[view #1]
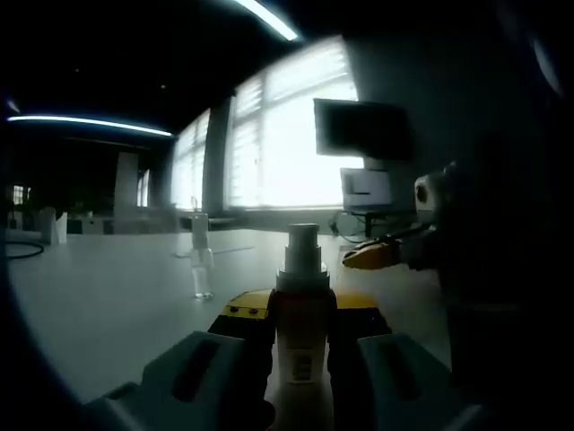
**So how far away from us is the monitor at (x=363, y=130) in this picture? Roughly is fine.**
~101 centimetres

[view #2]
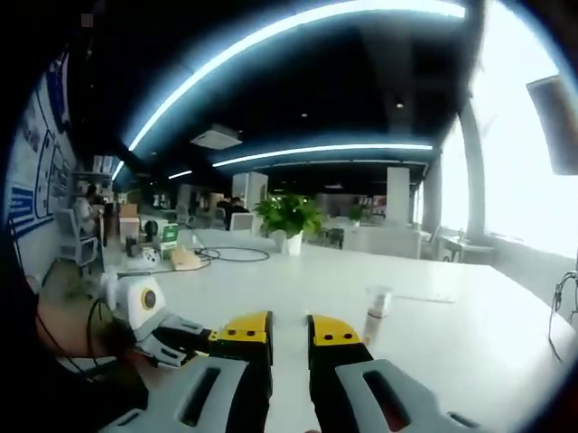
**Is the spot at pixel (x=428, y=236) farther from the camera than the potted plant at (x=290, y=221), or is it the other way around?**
the spot at pixel (x=428, y=236)

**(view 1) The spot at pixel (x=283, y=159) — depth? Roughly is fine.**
~183 centimetres

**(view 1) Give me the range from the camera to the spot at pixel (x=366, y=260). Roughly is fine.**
~21 centimetres

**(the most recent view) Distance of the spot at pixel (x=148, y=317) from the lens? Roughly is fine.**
~15 centimetres

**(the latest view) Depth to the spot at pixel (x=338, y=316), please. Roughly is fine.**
~39 centimetres

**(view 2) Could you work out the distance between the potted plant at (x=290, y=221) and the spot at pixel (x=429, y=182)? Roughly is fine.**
~442 centimetres

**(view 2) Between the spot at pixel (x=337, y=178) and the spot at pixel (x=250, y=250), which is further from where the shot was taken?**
the spot at pixel (x=337, y=178)

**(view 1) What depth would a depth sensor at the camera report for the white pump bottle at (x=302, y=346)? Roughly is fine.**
~9 centimetres

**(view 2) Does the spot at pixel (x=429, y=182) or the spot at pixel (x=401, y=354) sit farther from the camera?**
the spot at pixel (x=429, y=182)

